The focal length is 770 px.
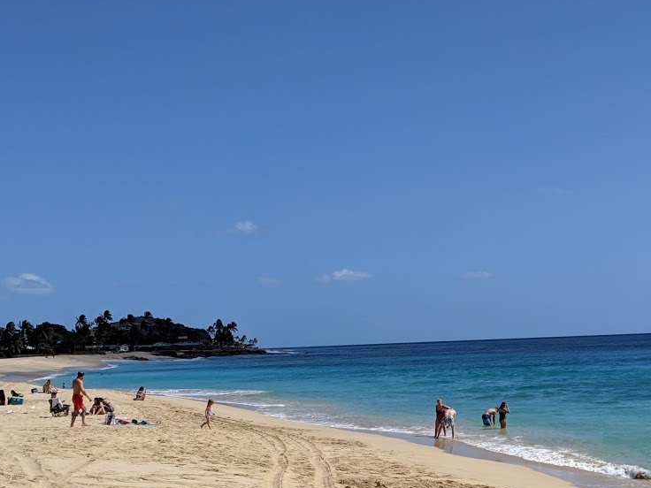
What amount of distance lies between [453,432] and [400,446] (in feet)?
10.6

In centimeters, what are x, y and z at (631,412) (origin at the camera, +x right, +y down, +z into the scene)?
(1149, 640, 2821)

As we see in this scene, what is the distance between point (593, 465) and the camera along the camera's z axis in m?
16.8

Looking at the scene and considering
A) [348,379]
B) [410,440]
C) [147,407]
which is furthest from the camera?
[348,379]

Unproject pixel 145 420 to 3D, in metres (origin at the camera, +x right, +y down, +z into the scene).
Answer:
(-5.27, 5.24, 22.22)

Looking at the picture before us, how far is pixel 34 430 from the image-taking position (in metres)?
18.1

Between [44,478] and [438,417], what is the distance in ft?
42.8

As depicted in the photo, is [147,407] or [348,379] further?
[348,379]

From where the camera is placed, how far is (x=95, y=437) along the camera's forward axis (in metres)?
16.7

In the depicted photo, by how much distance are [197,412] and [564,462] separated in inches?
590

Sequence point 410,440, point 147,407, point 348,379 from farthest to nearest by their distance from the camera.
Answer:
point 348,379 > point 147,407 > point 410,440

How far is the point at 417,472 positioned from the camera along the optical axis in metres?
14.2

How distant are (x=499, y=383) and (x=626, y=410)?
65.2 feet

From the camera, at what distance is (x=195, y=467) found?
1284 cm

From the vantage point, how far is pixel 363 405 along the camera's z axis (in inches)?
1368

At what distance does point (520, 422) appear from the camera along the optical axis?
87.3 ft

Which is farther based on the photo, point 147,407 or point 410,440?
point 147,407

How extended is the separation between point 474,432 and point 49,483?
16.0 meters

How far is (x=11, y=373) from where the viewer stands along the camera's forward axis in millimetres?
73828

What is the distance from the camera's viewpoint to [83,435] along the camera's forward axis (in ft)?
56.3

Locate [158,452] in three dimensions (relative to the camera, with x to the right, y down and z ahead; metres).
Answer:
(-3.23, 4.08, 14.64)

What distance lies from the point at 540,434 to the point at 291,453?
10053mm
